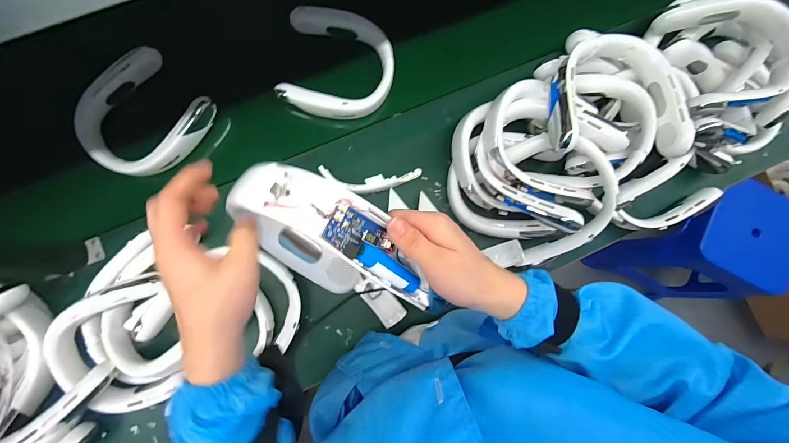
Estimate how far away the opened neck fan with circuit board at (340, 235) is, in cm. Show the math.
Edges: (232, 186), (430, 303)
Real size ≈ 18.7 cm
Apparent size = √((430 − 232)² + (303 − 186)²) = 230 px
Focal length ≈ 340 px
Depth = focal length × real size ÷ apparent size = 340 × 18.7 ÷ 230 = 27.6 cm
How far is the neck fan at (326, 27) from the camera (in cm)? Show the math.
Edges: (274, 88), (390, 88)
Real size ≈ 21.8 cm
Apparent size = 390 − 274 = 116 px
Depth = focal length × real size ÷ apparent size = 340 × 21.8 ÷ 116 = 63.9 cm
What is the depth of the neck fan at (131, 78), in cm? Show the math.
Edges: (162, 56), (81, 145)
Real size ≈ 21.2 cm
Apparent size = √((162 − 81)² + (145 − 56)²) = 120 px
Depth = focal length × real size ÷ apparent size = 340 × 21.2 ÷ 120 = 60.1 cm
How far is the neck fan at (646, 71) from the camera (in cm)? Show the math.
Edges: (573, 45), (694, 136)
Real size ≈ 23.3 cm
Apparent size = √((694 − 573)² + (136 − 45)²) = 151 px
Depth = focal length × real size ÷ apparent size = 340 × 23.3 ÷ 151 = 52.5 cm
